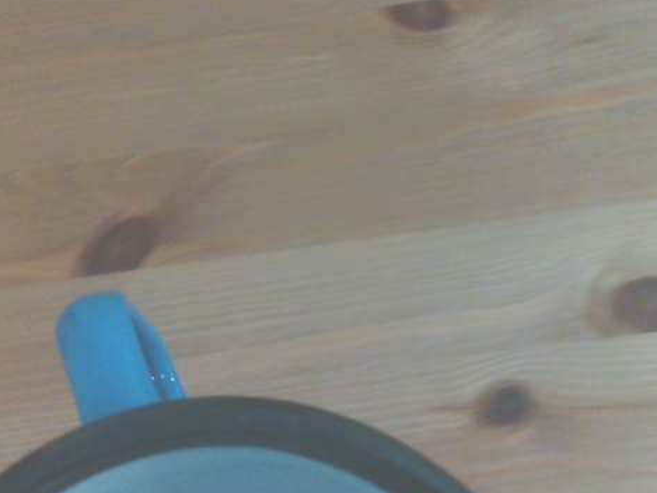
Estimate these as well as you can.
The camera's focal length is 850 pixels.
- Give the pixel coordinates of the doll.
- No doll in view
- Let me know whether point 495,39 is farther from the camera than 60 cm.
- Nope
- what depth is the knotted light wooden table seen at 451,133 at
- 31.9 cm
